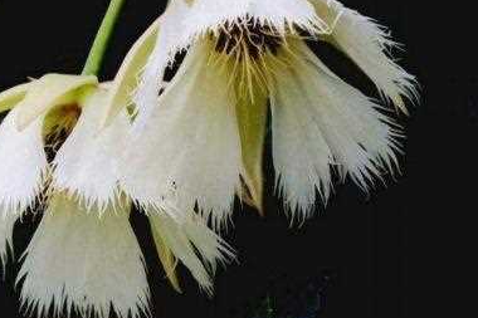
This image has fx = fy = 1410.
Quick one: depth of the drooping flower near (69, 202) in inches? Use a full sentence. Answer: The z-distance from the camera to the drooping flower near (69, 202) is 6.7 inches.
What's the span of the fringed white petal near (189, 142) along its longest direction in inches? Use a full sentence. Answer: Measured end to end, the fringed white petal near (189, 142) is approximately 0.8 inches.
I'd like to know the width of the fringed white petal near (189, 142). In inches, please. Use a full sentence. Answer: The fringed white petal near (189, 142) is approximately 0.5 inches in width.
